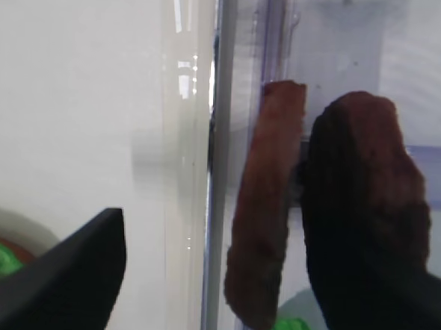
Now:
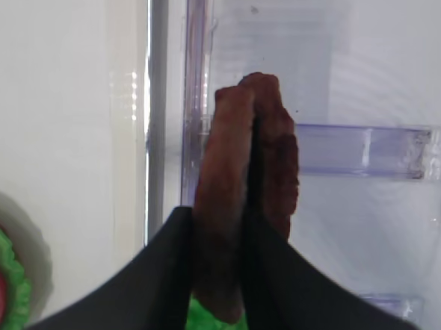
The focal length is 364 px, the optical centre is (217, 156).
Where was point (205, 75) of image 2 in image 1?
hidden
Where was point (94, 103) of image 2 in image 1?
[147, 118]
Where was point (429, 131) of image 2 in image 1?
out of view
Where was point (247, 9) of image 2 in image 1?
[338, 1]
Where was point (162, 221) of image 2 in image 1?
[223, 253]
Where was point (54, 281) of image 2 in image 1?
hidden
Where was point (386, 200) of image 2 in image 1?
out of view
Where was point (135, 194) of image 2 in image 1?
[193, 223]
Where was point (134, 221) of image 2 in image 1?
[190, 253]
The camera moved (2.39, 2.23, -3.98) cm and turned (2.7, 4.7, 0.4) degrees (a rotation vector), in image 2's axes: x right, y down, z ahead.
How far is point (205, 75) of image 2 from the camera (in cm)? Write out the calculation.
Match in image 1: hidden, so can't triangulate
Depth by eye ≈ 22.7 cm
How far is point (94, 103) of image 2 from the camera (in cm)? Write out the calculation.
Match in image 1: (147, 118)
Lens distortion: small
With the camera's turn undone = (147, 118) rotated by (-2.7, -4.7, -0.4) degrees = (116, 135)
Disparity in y = 135 - 103 = 32 px
Pixels from centre = 135 - 156 = -21 px
Depth = (focal length · move down - pixels from centre · move ahead) / disparity = (364 · 2.23 - (-21) · (-3.98)) / 32 = (811.72 - 83.58) / 32 = 728.14 / 32 = 22.8 cm
